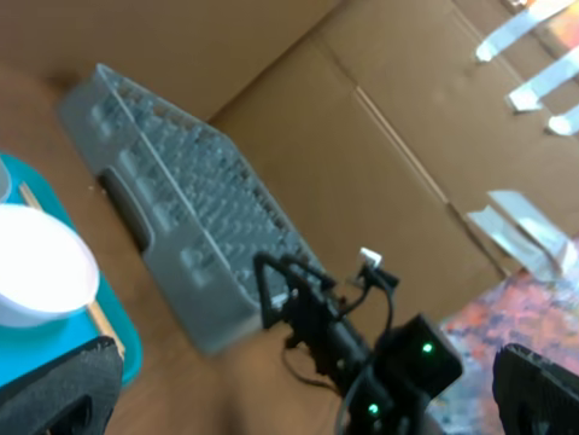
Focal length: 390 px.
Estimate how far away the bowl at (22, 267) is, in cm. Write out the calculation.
Actual size ≈ 11.2 cm
Edge pixels: (3, 325), (50, 216)
Apparent size = sqrt((50 - 3)^2 + (325 - 216)^2) = 119 px
Depth = focal length * actual size / apparent size = 390 * 11.2 / 119 = 36.7 cm
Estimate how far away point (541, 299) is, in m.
0.89
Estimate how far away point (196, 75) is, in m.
0.90
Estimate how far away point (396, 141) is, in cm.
96.7
